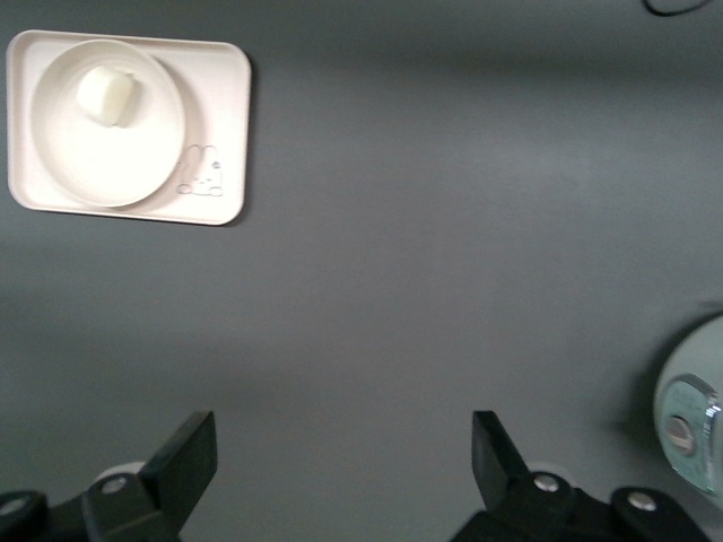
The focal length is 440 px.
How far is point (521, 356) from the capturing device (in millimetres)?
559

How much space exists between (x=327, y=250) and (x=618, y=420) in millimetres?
436

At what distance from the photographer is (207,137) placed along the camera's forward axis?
55.0cm

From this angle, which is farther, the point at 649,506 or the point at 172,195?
the point at 172,195

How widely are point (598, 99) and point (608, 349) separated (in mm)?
308

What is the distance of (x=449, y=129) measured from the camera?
53.3 centimetres

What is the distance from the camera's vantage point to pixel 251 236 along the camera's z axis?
0.561m

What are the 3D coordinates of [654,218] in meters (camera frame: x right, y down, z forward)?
(0.355, -0.066, 0.530)

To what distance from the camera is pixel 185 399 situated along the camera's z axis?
1.934ft

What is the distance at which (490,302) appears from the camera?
0.553 m

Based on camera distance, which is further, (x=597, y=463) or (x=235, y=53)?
(x=597, y=463)

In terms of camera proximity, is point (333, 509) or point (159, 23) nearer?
point (159, 23)

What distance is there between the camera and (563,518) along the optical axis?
0.093 m

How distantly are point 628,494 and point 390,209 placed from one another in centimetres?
46.7

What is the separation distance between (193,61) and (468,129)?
35.1 cm

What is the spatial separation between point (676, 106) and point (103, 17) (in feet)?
2.331

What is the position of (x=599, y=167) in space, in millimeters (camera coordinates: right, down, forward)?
(285, -128, 527)

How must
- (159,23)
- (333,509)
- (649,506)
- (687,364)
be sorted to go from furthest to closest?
(333,509) > (159,23) > (687,364) > (649,506)

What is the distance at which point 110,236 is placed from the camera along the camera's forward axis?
0.572m

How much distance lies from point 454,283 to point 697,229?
0.302m

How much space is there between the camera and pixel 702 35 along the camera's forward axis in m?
0.505

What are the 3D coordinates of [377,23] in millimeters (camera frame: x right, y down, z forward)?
(16, -302, 524)

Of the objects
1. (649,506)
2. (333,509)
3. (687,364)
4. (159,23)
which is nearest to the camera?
(649,506)
